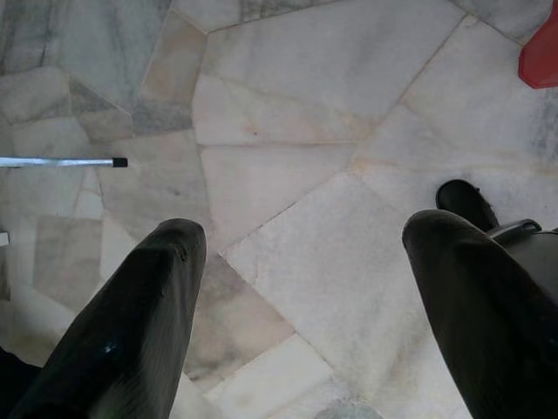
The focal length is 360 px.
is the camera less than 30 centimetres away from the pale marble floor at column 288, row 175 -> No.
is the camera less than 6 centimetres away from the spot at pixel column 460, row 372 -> No.
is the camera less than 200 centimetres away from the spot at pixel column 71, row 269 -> Yes.
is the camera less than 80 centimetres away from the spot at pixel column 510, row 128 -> Yes.
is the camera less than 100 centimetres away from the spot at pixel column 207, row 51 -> Yes.
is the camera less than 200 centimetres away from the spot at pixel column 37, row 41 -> Yes.
